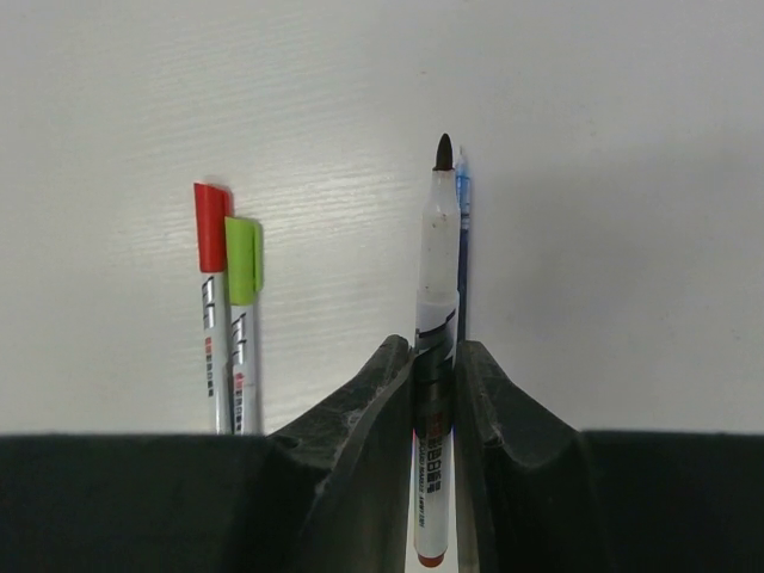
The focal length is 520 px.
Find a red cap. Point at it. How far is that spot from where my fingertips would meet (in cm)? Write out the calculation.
Where the fingertips would meet: at (433, 347), depth ≈ 14.9 cm
Red cap: at (213, 197), depth ≈ 23.7 cm
Ahead = object depth - fingertip depth = 23.7 - 14.9 = 8.8 cm
Right of the fingertips ≈ -10.3 cm
Down from the fingertips ≈ -5.8 cm
Total distance = √(ahead² + right² + down²) = √(8.8² + (-10.3)² + (-5.8)²) = 14.7 cm
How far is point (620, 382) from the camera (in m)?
0.267
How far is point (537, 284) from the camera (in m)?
0.258
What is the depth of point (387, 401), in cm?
9.3
